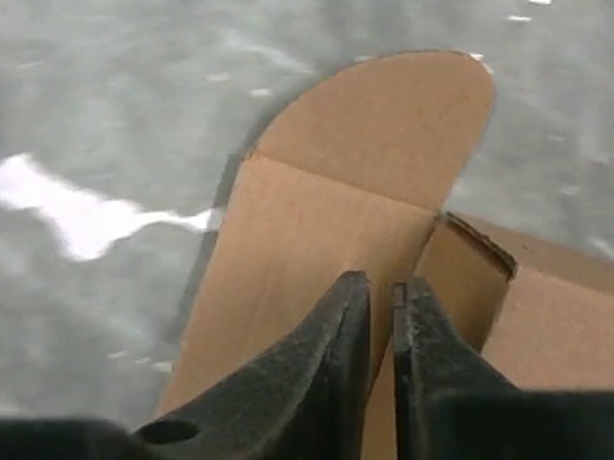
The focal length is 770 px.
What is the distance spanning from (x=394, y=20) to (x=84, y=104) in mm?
70

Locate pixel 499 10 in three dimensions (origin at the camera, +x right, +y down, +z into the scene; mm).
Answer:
(45, -51, 172)

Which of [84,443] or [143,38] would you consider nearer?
[84,443]

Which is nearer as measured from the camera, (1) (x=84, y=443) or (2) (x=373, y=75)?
(1) (x=84, y=443)

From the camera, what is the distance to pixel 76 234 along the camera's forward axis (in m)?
0.178

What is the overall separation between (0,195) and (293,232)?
0.063 meters

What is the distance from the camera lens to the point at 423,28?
0.172 meters

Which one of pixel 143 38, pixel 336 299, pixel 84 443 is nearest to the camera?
pixel 84 443

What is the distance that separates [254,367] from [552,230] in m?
0.110

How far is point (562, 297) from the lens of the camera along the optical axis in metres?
0.134

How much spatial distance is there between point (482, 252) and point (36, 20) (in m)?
0.105

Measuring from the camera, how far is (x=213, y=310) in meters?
0.181

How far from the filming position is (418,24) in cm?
17.2

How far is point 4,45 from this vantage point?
0.552 ft

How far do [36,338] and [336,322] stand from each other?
9.2cm

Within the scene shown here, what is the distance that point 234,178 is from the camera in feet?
0.577

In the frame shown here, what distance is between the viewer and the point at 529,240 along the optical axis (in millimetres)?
172

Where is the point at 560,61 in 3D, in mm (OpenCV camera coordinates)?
(61, -40, 176)

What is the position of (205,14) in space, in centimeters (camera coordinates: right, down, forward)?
(-2.2, -4.7, 16.9)

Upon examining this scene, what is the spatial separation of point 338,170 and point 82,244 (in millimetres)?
59

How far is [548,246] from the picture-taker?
0.567 feet

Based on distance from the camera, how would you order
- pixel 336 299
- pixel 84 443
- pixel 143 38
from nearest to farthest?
1. pixel 84 443
2. pixel 336 299
3. pixel 143 38

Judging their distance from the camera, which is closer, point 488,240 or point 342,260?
point 488,240
